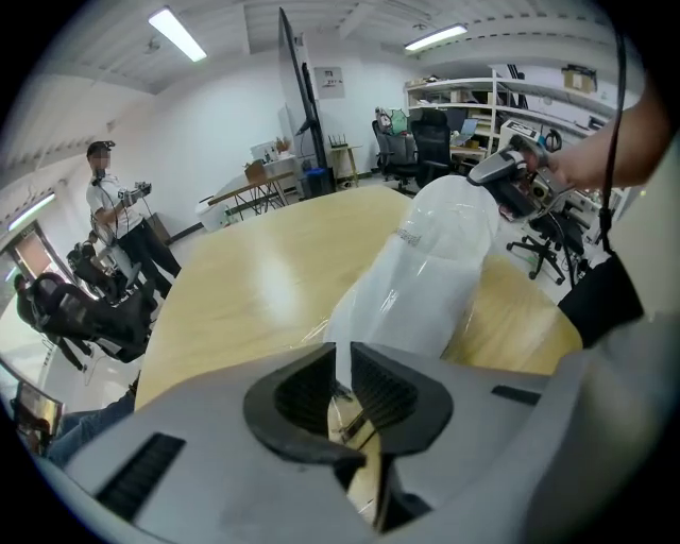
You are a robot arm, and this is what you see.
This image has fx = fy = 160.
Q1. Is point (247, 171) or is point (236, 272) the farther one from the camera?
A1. point (247, 171)

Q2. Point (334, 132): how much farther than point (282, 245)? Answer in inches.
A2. 81.1 in

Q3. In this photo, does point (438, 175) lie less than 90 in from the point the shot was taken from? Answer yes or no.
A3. yes

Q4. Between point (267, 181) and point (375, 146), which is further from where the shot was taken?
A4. point (375, 146)

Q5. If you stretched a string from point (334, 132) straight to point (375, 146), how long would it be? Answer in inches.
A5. 36.4 in

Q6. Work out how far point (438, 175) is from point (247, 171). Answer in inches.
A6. 65.5 in

